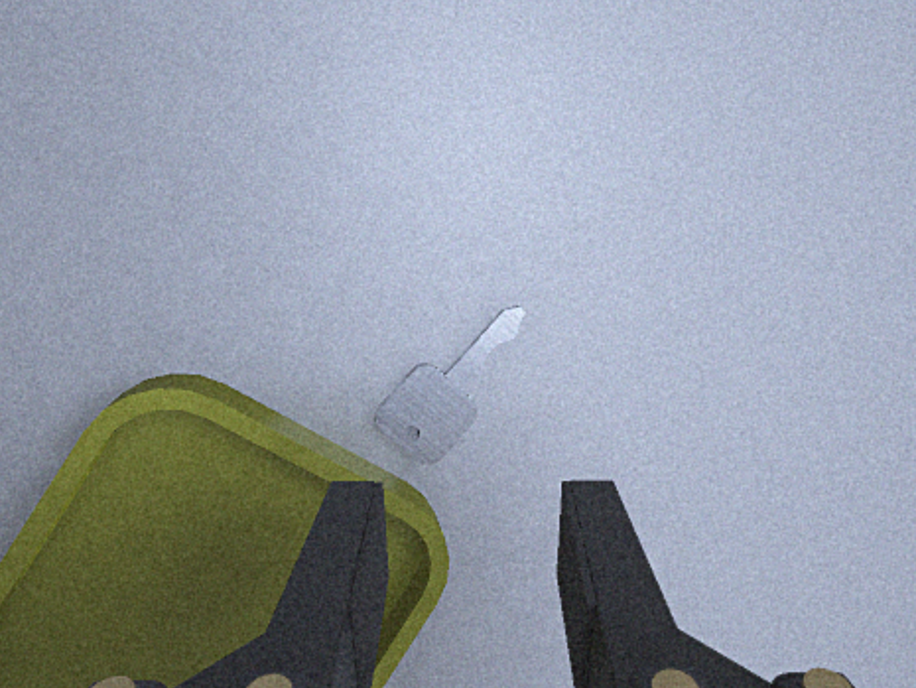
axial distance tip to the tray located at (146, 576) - 0.030 metres.
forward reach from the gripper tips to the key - 0.052 metres.
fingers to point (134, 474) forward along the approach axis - 0.035 metres.
